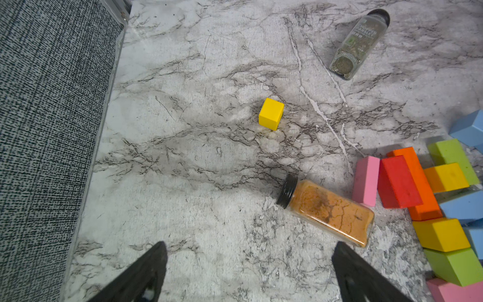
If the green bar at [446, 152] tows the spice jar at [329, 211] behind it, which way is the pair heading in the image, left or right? right
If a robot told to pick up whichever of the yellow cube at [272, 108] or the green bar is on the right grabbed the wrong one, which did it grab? the yellow cube
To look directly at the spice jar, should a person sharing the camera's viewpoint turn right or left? right
